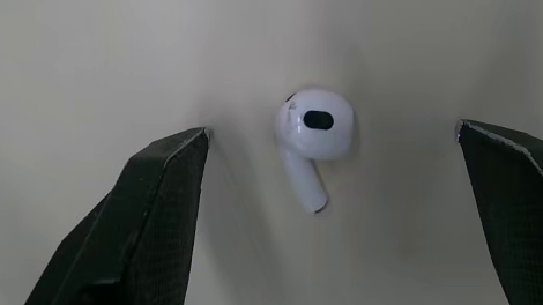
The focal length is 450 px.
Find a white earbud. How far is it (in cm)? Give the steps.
Location: (313, 126)
Edge pixels: (281, 150), (348, 150)
Span in pixels = 348 − 281 = 67 px
Physical span ≈ 1.5 cm
Distance from the camera = focal length × physical span ÷ span in pixels = 450 × 1.5 ÷ 67 = 10.1 cm
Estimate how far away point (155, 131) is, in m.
0.104
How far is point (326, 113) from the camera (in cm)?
9.6
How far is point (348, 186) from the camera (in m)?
0.105
